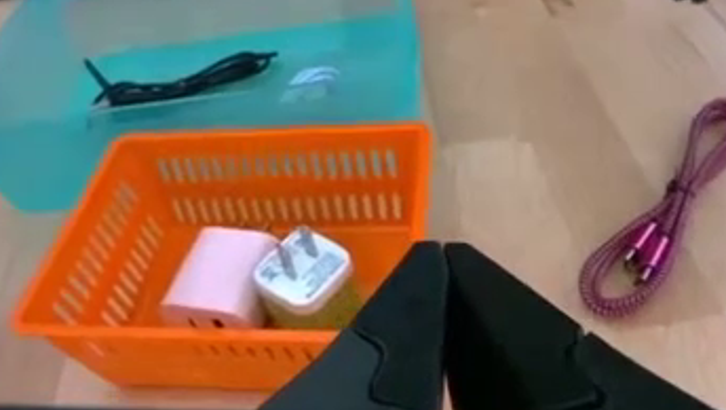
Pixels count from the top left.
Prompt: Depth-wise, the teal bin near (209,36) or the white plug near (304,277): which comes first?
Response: It looks like the white plug is nearer.

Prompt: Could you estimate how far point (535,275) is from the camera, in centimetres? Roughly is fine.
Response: 30 cm.

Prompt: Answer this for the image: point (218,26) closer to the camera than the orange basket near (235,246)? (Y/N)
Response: N

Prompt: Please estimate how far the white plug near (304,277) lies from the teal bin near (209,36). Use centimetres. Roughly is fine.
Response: Approximately 28 cm.

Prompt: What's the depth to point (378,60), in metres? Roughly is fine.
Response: Roughly 0.44 m.

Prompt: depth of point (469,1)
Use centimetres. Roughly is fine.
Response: Roughly 48 cm from the viewpoint.

